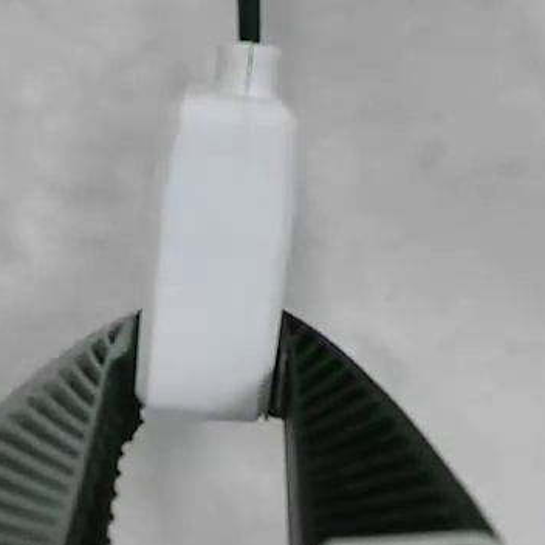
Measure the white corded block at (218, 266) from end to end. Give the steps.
Actual span ≈ 5.8 cm
Endpoints: (197, 415), (252, 43)
Span in the image = √((252 − 197)² + (415 − 43)²) = 376 px
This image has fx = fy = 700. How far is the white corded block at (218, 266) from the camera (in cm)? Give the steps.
Depth = focal length × actual span / span in the image = 700 × 5.8 / 376 = 10.8 cm
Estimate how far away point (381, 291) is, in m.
0.14
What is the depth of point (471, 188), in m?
0.14
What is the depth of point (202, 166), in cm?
10.6
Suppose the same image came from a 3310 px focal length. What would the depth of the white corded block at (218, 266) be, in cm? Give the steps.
Depth = focal length × actual span / span in the image = 3310 × 5.8 / 376 = 51.1 cm
